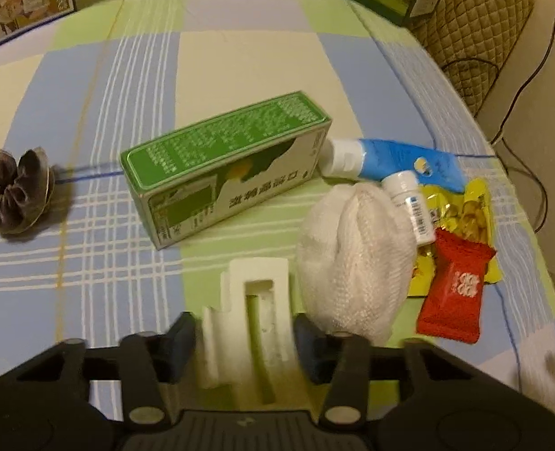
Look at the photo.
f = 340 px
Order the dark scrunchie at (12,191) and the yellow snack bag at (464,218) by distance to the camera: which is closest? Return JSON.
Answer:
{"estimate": "dark scrunchie"}
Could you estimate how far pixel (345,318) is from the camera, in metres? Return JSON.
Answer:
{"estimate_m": 0.119}
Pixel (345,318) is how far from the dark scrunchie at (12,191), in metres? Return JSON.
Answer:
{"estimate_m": 0.181}
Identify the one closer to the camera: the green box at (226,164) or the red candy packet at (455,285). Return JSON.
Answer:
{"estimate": "green box"}
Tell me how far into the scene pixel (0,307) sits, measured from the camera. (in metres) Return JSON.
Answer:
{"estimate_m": 0.138}
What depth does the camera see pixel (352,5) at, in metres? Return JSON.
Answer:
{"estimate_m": 0.364}
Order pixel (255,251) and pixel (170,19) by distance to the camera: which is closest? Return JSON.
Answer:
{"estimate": "pixel (255,251)"}
